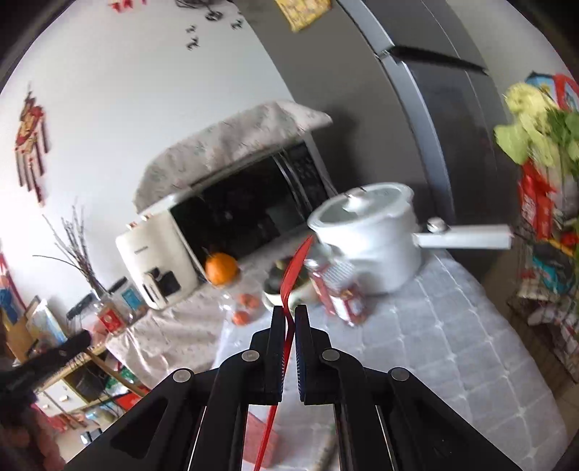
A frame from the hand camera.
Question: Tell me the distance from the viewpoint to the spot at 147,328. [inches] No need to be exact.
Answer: 25 in

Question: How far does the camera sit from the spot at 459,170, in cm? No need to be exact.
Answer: 43 cm

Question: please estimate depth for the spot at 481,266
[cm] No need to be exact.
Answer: 59 cm

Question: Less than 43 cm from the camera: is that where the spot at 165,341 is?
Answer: No

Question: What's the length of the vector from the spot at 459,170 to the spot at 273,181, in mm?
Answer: 525 mm

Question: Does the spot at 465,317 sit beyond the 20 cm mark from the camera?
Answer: Yes

